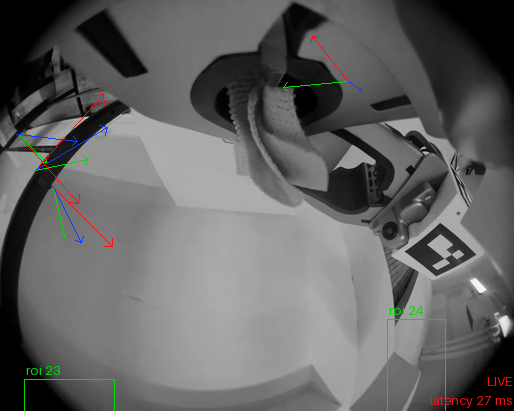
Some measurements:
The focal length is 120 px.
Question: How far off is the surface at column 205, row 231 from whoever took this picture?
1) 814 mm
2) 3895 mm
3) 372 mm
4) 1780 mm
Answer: 3

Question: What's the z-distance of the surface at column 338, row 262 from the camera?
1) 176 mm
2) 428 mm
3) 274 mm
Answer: 2

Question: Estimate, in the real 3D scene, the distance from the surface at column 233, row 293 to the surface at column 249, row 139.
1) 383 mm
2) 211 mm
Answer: 1

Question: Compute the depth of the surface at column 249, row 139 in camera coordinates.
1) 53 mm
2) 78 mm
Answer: 2

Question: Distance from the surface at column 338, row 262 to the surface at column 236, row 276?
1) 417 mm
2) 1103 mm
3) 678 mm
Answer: 1

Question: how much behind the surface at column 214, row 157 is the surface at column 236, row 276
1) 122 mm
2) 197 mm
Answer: 2

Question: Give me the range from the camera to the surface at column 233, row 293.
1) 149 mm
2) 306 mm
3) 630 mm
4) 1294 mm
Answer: 2

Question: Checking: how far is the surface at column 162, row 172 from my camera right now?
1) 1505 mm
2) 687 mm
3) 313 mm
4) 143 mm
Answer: 4

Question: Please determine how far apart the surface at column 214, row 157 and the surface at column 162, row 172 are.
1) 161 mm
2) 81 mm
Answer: 2

